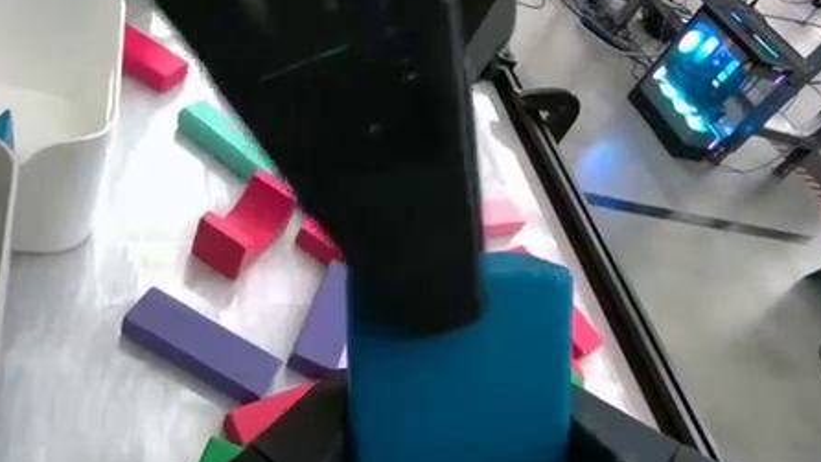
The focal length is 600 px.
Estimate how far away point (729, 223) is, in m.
2.76
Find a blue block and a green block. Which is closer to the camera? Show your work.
Blue block: pixel (459, 413), depth: about 8.1 cm
Green block: pixel (210, 127), depth: about 38.7 cm
Depths: 8.1 < 38.7
Closer to the camera: blue block
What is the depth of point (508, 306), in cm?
7.9
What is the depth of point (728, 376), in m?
2.03
